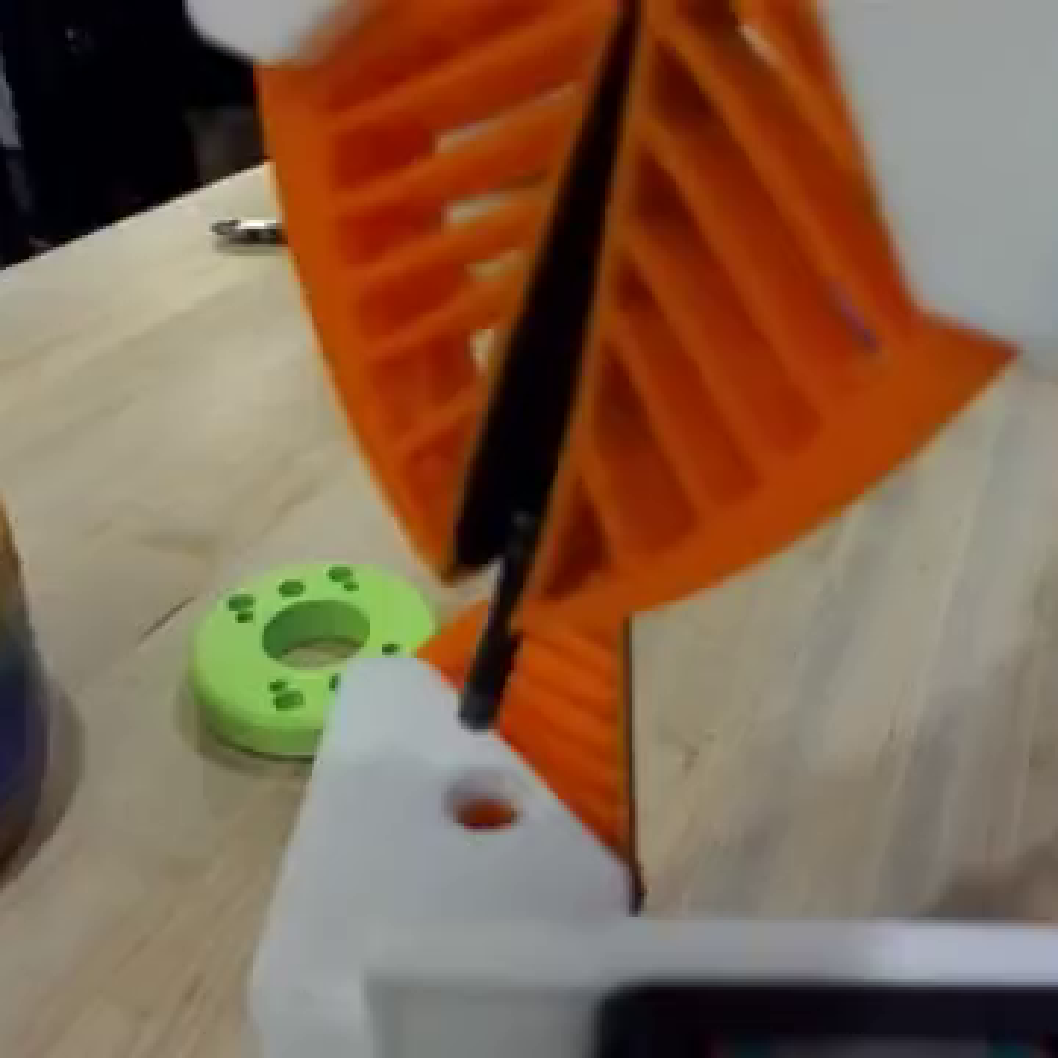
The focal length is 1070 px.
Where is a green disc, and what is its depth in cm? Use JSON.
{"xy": [351, 612], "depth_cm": 40.3}
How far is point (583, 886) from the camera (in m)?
0.121
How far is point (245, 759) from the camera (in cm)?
36.5
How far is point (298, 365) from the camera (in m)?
0.593
